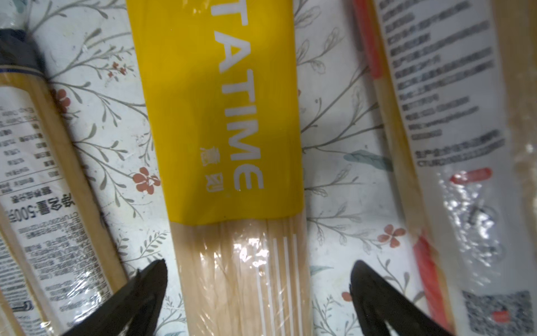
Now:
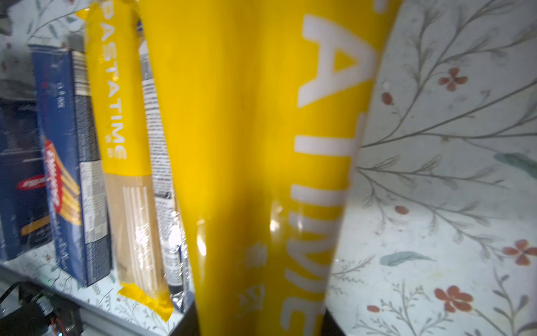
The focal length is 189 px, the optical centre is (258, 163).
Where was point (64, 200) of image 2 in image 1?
out of view
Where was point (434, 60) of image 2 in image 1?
hidden
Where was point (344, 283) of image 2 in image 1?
hidden
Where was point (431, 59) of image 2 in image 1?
hidden
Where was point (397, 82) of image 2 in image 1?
hidden
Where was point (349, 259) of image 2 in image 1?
hidden
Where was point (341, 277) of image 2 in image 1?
hidden
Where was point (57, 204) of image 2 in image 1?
out of view
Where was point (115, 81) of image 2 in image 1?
out of view
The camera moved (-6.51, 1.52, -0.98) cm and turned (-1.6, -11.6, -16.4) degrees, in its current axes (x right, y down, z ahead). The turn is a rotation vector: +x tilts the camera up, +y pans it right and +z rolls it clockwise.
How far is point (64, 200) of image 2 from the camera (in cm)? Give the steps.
Match in image 1: out of view, so can't triangulate
Depth ≈ 21.8 cm
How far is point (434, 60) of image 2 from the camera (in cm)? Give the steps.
Match in image 1: hidden, so can't triangulate
Depth ≈ 11.1 cm
